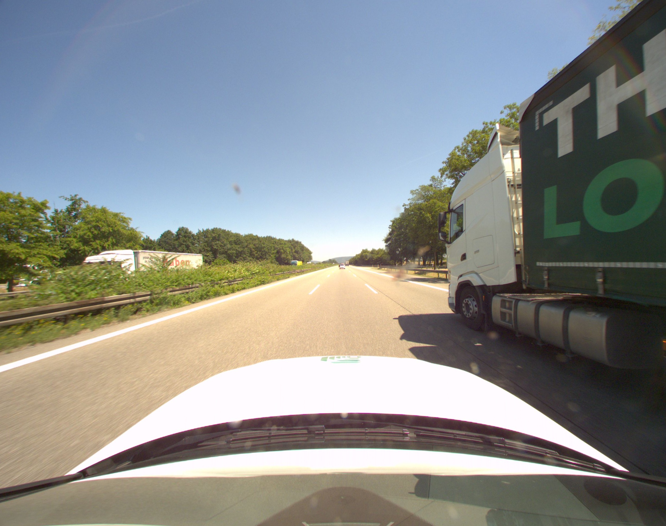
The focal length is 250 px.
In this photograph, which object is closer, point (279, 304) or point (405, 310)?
point (405, 310)

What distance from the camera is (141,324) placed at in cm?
670

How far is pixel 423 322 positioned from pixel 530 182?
12.4ft

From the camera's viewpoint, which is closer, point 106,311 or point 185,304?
point 106,311

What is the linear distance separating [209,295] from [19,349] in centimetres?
713

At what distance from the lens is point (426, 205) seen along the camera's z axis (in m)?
36.5

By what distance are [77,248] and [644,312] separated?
41.7 meters

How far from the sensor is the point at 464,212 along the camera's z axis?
5.53 meters

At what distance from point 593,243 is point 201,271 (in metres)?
13.6

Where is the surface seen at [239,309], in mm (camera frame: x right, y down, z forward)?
(-3461, 1646, 8739)

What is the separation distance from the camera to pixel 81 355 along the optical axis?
4381 millimetres

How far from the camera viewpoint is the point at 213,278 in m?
12.5

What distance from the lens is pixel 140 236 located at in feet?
111

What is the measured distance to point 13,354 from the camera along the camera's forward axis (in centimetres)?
452

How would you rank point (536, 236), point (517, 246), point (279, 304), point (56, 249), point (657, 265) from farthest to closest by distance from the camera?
point (56, 249) > point (279, 304) > point (517, 246) > point (536, 236) > point (657, 265)

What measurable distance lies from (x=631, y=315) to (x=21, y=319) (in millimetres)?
10160

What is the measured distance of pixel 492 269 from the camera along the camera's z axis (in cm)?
476

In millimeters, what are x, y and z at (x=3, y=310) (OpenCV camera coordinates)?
(-6709, 970, 5011)

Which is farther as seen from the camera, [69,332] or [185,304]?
[185,304]

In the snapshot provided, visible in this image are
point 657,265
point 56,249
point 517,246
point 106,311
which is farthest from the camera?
point 56,249

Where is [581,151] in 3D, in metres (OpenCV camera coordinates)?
(2.86, -1.28, 2.93)

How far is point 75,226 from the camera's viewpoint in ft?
96.2

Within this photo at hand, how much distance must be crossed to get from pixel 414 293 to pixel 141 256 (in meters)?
26.2
